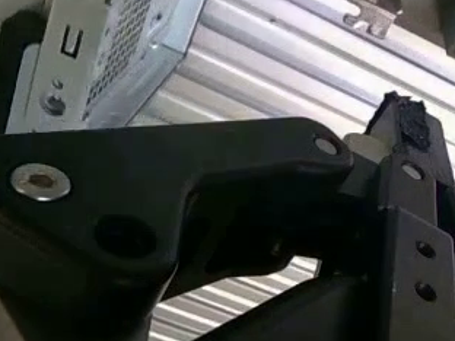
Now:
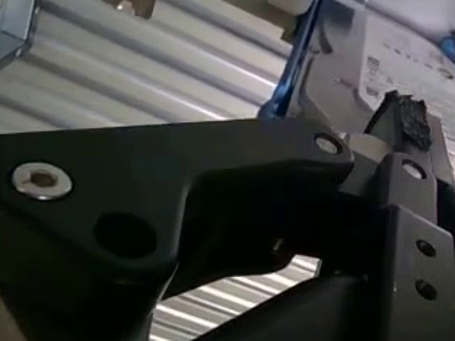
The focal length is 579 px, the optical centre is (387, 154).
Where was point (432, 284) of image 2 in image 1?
on the gripper
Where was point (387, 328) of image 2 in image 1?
on the gripper
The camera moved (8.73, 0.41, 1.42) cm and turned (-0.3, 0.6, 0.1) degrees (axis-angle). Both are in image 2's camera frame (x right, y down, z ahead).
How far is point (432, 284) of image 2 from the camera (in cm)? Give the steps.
In image 1: it moves with the camera, so can't triangulate
Depth ≈ 8.4 cm
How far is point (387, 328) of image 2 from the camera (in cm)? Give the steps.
In image 1: it moves with the camera, so can't triangulate
Depth ≈ 7.1 cm
